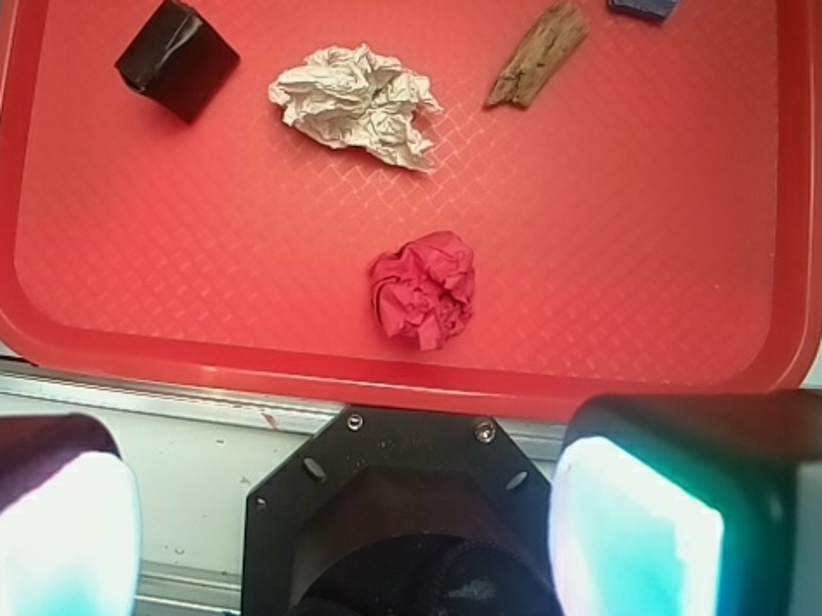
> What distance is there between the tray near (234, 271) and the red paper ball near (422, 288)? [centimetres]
9.2 centimetres.
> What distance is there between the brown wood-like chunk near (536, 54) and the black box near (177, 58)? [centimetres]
16.9 centimetres.
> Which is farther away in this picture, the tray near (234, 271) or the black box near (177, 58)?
The tray.
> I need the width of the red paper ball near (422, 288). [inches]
1.9 inches.
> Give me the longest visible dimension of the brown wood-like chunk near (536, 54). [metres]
0.063 metres.
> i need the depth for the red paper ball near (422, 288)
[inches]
10.3 inches.
